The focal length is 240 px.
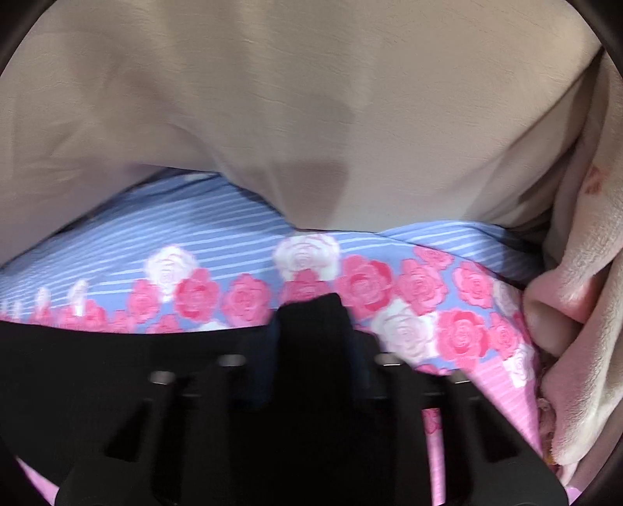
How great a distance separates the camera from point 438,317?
116 mm

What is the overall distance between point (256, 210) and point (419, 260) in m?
0.097

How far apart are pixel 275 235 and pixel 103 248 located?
4.81 inches

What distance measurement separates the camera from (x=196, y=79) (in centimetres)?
6.4

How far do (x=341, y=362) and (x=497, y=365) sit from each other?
0.107 meters

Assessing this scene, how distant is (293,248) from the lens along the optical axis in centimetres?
12.3

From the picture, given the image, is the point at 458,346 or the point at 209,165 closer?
the point at 458,346

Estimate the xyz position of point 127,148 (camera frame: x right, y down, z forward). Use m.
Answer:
(-0.093, -0.053, 0.087)

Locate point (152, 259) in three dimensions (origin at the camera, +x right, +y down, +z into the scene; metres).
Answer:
(-0.086, 0.004, 0.112)

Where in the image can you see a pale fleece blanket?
(576, 311)

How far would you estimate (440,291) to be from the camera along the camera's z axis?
122 millimetres

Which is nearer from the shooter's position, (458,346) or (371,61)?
(371,61)

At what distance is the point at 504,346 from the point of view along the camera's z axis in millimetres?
106

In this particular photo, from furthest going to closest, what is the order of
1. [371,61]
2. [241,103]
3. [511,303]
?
[511,303] → [241,103] → [371,61]

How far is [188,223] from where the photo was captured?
0.123 m

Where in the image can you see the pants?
(97, 370)

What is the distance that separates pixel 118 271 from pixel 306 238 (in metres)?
0.115

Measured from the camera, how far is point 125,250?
116 mm

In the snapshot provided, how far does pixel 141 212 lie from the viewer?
0.429 feet
